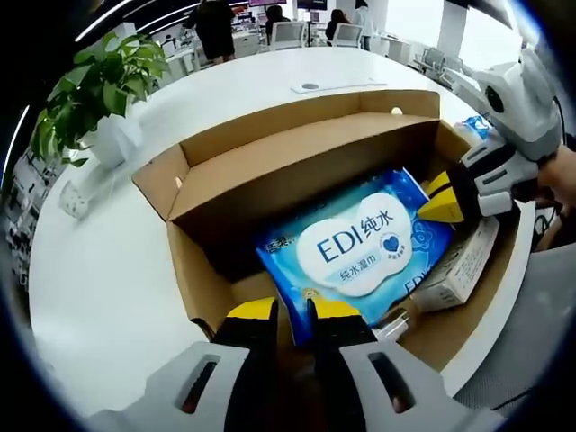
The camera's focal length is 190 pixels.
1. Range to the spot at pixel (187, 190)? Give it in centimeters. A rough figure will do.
14
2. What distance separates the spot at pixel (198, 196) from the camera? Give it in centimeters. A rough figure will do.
12
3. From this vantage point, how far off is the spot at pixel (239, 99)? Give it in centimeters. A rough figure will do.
36
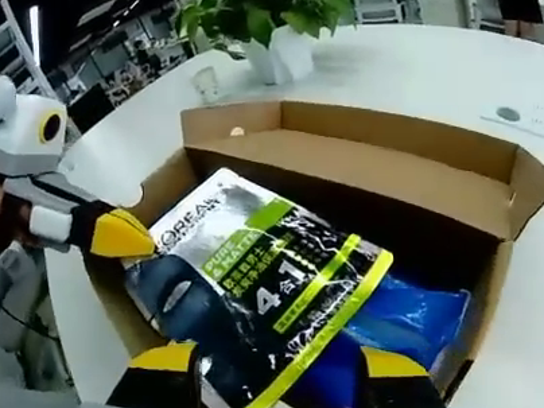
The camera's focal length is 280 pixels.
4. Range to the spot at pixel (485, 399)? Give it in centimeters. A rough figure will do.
11
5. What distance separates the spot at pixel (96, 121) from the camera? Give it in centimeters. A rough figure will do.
215
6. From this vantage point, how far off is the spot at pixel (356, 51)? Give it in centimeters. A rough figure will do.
64
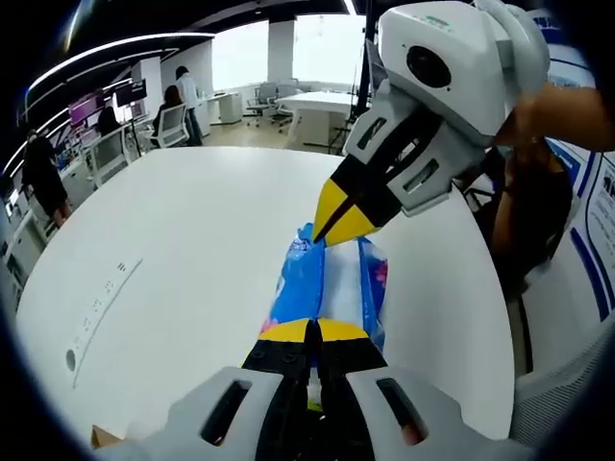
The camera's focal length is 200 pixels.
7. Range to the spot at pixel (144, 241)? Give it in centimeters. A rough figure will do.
26
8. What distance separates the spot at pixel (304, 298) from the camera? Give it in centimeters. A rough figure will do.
13
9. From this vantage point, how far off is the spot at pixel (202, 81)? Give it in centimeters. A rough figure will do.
357
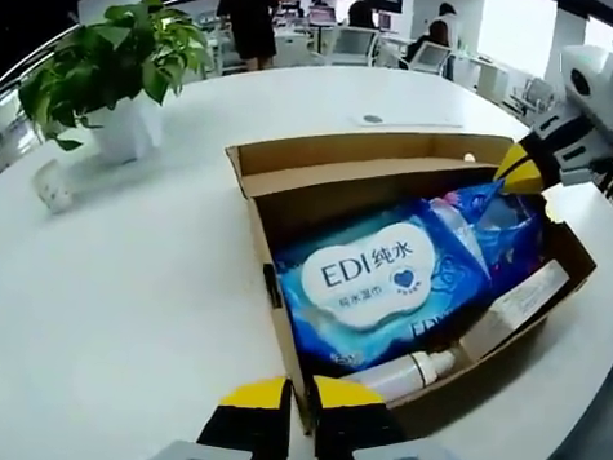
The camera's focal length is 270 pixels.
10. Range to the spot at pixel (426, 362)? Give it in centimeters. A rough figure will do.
16
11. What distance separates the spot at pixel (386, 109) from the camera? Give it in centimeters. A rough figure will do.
58
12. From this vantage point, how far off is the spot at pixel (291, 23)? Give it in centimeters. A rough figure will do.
410
